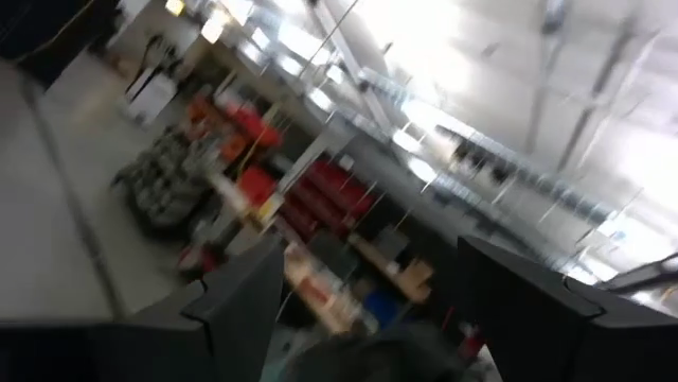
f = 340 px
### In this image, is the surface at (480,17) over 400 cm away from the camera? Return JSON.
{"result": false}

